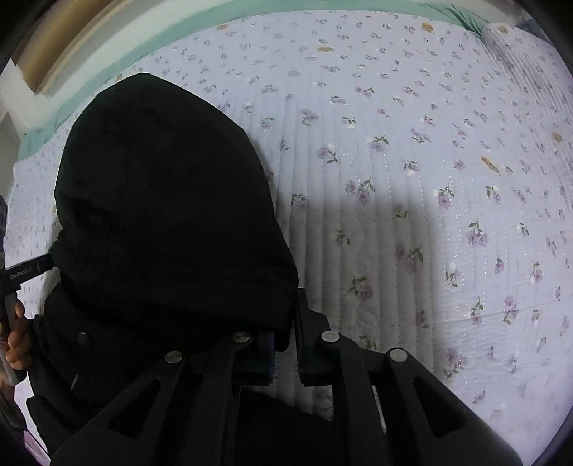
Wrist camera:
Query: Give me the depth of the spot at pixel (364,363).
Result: 6.6 centimeters
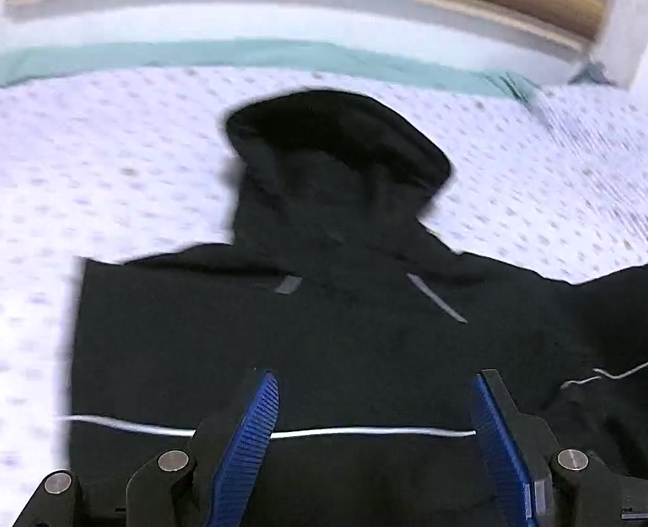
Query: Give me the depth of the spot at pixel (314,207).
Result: 42.9 centimeters
